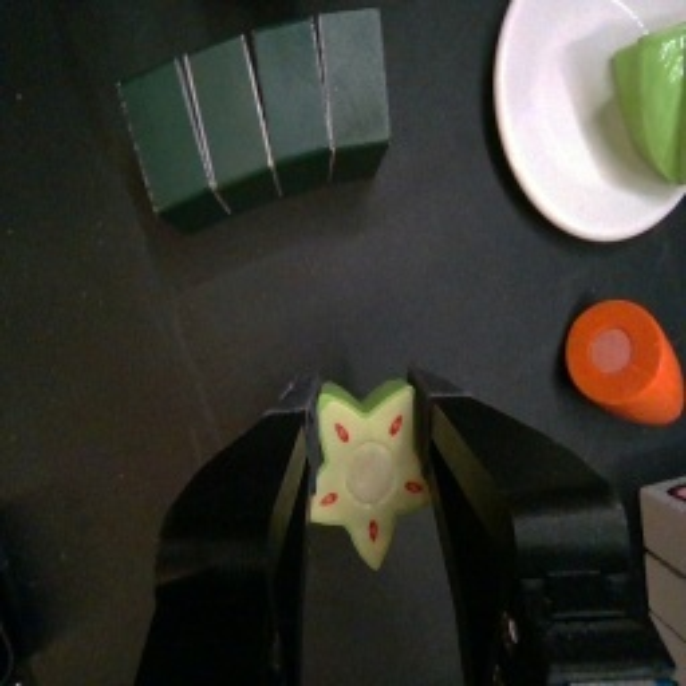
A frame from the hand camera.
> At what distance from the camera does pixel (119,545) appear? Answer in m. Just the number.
0.174
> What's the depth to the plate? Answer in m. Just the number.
0.178
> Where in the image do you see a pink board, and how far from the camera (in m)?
Not in this picture
